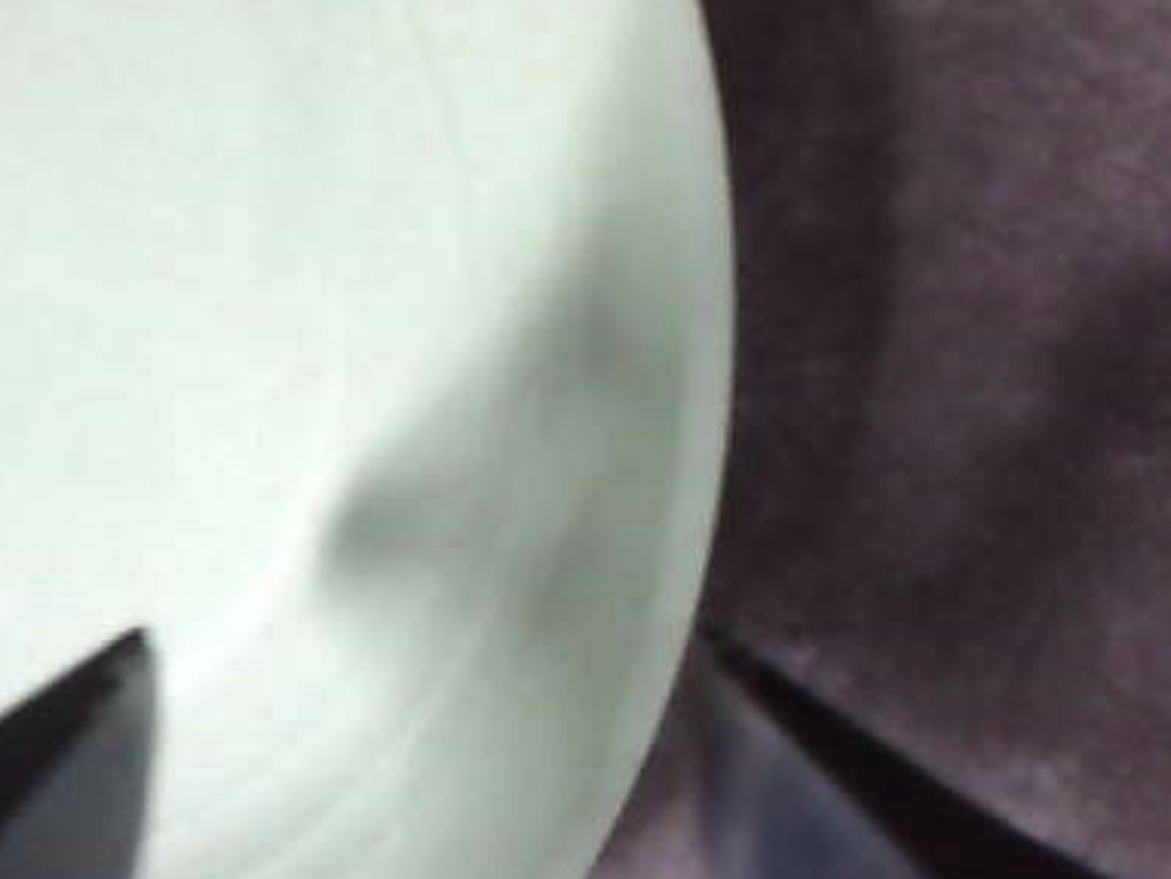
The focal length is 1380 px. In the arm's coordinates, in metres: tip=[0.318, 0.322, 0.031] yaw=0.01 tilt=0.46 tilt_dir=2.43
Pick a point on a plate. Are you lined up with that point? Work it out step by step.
Plate: at (84, 142)
Going straight down, the gripper lands at: (484, 634)
Offset right in the image: about -0.046 m
Offset up in the image: about 0.052 m
Image right, in the arm's axes = (cos(yaw), sin(yaw)) = (cos(0.01), sin(0.01)) = (1.000, 0.010)
Image up, in the arm's axes = (-sin(yaw), cos(yaw)) = (-0.010, 1.000)
Move = offset right * image right + offset up * image up = -0.046 * (1.000, 0.010) + 0.052 * (-0.010, 1.000) = (-0.047, 0.052) m
New position = tip + move = (0.318, 0.322) + (-0.047, 0.052) = (0.271, 0.374) m
Distance to move = sqrt((-0.047)^2 + 0.052^2) = 0.070 m
Lined up (within 0.02 m)? 0.070 >= 0.02, so no
